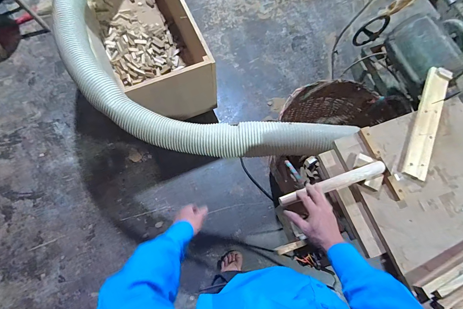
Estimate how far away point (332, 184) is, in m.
0.763
